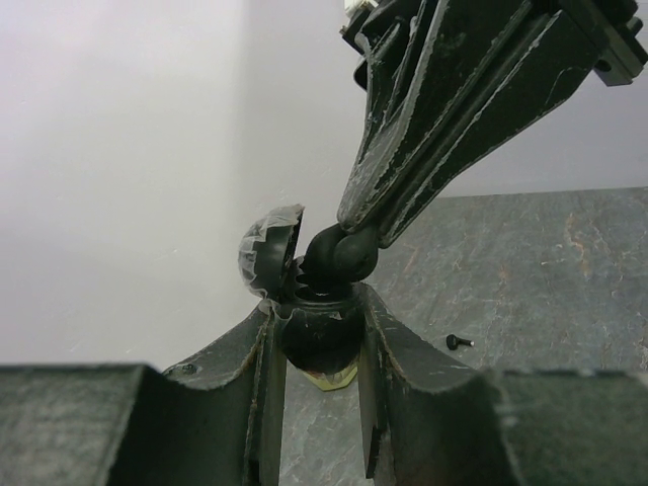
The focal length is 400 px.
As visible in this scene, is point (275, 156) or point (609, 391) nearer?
point (609, 391)

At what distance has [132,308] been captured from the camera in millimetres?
607

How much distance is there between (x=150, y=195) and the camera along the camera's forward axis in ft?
2.025

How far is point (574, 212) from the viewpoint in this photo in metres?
0.643

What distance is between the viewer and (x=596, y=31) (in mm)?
109

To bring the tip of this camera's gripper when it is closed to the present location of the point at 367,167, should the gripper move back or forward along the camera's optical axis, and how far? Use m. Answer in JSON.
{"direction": "back", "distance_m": 0.031}

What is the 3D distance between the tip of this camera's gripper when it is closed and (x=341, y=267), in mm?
38

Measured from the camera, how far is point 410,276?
2.194 ft

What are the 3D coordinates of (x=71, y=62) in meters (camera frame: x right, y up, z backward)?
(-0.357, 0.252, -0.542)

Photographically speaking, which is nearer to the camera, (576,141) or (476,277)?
(476,277)

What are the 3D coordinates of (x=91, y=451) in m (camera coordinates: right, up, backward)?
(-0.018, -0.016, -0.030)

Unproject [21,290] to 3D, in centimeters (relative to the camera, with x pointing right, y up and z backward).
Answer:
(-40.9, -6.1, -52.1)

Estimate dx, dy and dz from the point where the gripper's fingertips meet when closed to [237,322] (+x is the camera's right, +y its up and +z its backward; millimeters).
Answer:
(-166, -123, -570)

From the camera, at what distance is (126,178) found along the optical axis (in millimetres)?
594

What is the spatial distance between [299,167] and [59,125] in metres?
0.399

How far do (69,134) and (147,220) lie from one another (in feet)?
0.511

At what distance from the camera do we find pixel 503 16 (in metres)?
0.102

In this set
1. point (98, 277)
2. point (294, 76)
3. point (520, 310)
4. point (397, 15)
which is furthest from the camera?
point (294, 76)

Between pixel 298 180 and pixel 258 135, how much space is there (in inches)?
4.60

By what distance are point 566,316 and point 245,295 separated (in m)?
0.507

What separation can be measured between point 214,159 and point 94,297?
285mm

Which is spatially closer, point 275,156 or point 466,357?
point 466,357

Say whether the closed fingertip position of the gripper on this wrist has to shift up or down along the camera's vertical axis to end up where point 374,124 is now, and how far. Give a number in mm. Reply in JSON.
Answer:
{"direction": "up", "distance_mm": 61}

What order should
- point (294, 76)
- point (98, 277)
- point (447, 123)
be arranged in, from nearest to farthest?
point (447, 123) < point (98, 277) < point (294, 76)

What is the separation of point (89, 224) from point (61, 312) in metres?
0.129

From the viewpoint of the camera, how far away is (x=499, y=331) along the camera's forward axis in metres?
0.477

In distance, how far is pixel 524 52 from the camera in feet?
0.347
